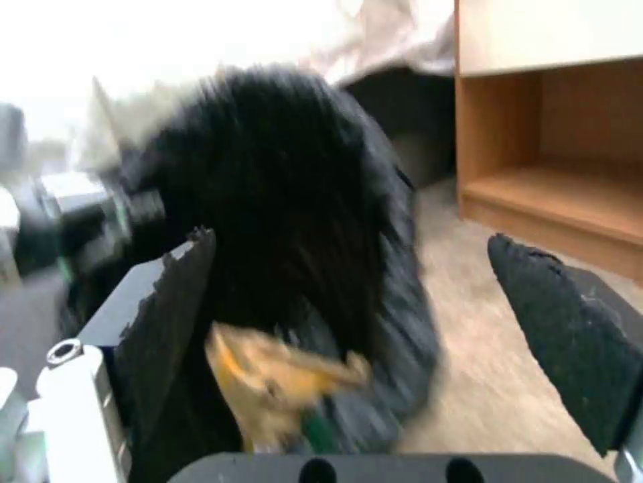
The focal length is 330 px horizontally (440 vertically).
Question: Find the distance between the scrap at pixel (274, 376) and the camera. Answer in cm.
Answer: 29.7 centimeters

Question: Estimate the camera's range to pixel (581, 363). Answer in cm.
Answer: 8.0 centimeters

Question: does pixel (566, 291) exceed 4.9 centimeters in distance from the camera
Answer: Yes

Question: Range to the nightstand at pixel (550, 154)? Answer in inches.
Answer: 35.1 inches

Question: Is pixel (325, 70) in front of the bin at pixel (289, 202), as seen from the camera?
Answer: No

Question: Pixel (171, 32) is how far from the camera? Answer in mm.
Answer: 521 millimeters

